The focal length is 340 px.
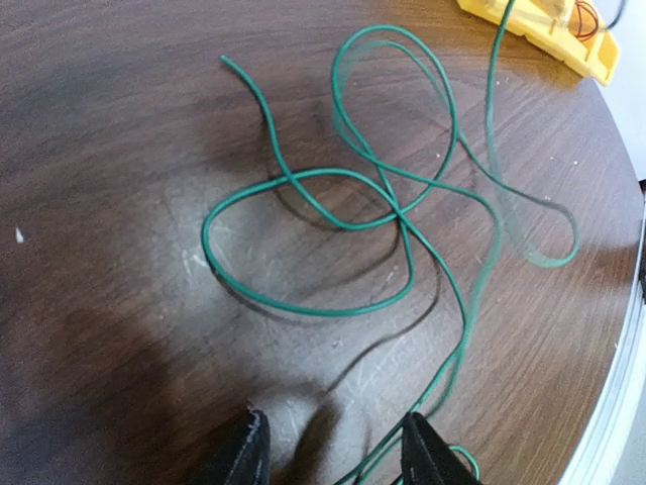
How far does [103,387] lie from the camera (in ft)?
0.251

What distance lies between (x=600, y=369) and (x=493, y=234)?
0.193 meters

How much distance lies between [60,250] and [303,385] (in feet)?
0.285

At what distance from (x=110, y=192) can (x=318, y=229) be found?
0.231 ft

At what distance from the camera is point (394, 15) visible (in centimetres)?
16.7

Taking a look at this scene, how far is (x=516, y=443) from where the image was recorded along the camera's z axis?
151 millimetres

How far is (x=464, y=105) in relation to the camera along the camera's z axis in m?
0.178

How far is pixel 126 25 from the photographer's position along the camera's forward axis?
3.74 inches

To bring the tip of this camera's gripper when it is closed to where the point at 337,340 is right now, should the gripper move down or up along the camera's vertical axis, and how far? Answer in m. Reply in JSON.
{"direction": "up", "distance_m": 0.023}

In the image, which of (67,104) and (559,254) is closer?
(67,104)

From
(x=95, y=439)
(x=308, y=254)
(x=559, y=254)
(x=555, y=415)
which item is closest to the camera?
(x=95, y=439)

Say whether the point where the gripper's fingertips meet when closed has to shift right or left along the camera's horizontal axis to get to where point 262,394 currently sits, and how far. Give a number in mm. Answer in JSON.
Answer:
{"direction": "left", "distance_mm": 22}

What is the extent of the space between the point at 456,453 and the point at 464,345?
5.1 cm

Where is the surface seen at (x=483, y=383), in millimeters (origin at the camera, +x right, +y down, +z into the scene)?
(73, 63, 144)

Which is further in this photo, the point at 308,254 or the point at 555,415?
the point at 555,415

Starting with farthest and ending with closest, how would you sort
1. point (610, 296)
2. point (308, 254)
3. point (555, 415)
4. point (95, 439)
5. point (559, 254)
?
1. point (610, 296)
2. point (559, 254)
3. point (555, 415)
4. point (308, 254)
5. point (95, 439)

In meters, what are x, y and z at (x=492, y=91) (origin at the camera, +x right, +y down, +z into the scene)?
(0.112, -0.112, 0.200)

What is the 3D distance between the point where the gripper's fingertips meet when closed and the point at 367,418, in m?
0.025

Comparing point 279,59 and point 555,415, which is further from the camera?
point 555,415

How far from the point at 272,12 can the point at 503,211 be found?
15.8 cm

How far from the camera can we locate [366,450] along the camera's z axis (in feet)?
0.362

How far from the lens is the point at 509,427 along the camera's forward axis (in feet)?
0.490

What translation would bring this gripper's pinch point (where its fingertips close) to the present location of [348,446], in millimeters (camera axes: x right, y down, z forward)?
(5, 16, 15)

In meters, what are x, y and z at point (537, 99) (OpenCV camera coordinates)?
(0.182, -0.135, 0.242)

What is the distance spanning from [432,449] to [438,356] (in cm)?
6.7

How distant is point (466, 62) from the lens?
0.193 meters

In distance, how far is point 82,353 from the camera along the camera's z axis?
76 millimetres
